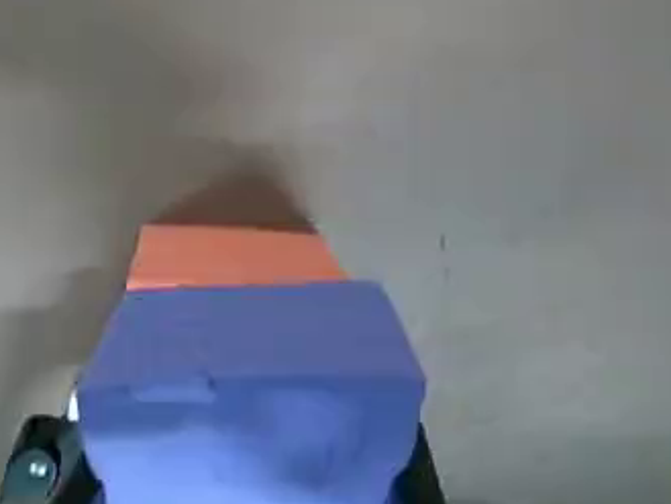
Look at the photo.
1. In this image, which is closer: the purple block at 247,456 or the orange block at 229,258?
(a) the orange block (b) the purple block
b
2. Would you say the spot at 366,200 sits under 120 millimeters away from the camera?
(a) No (b) Yes
a
3. Which one is deeper in the image, the spot at 510,262 or the spot at 25,456?
(a) the spot at 510,262 (b) the spot at 25,456
a
4. 100 millimeters: is the spot at 396,80 farther than that from the camera?
(a) No (b) Yes
b
5. The spot at 204,278 is less than 98 millimeters from camera, true?
(a) Yes (b) No
b
6. the camera and the spot at 490,407 less than 130 millimeters apart?
(a) Yes (b) No
b
7. Measure the spot at 25,456 to the spot at 366,200, straight line.
(a) 61 millimeters (b) 277 millimeters (c) 130 millimeters (d) 28 millimeters
c
